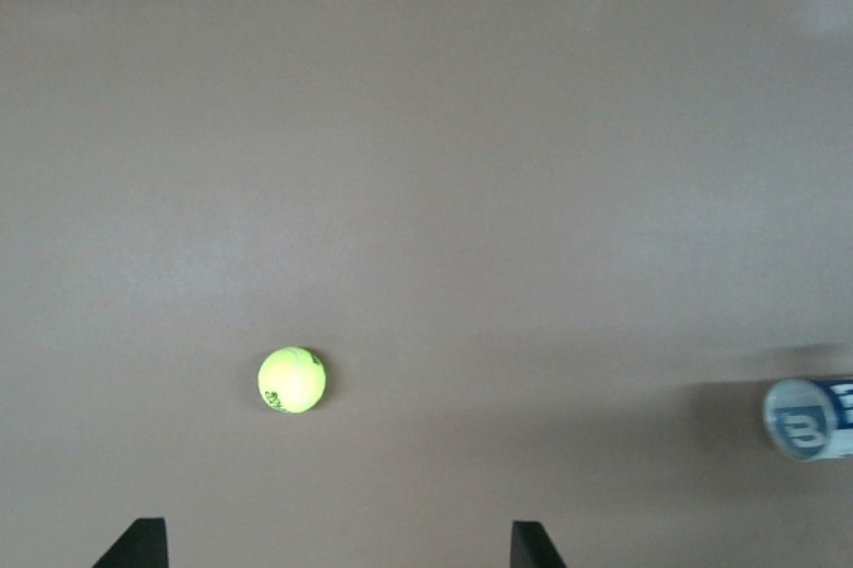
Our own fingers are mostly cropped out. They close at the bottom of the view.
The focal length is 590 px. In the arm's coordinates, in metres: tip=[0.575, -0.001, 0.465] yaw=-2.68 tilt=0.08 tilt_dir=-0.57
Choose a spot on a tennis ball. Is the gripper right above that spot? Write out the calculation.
Tennis ball: at (291, 378)
Spot straight below the gripper: (385, 381)
Error right in the image ~ -0.091 m
Error up in the image ~ 0.011 m
Image right, in the arm's axes = (cos(yaw), sin(yaw)) = (cos(-2.68), sin(-2.68)) = (-0.895, -0.445)
Image up, in the arm's axes = (-sin(yaw), cos(yaw)) = (0.445, -0.895)
Move = error right * image right + error up * image up = -0.091 * (-0.895, -0.445) + 0.011 * (0.445, -0.895) = (0.086, 0.031) m
Goal = tip + move = (0.575, -0.001) + (0.086, 0.031) = (0.661, 0.030) m
Length of the move = sqrt(0.086**2 + 0.031**2) = 0.091 m
Lined up (within 0.02 m)? 0.091 >= 0.02, so no
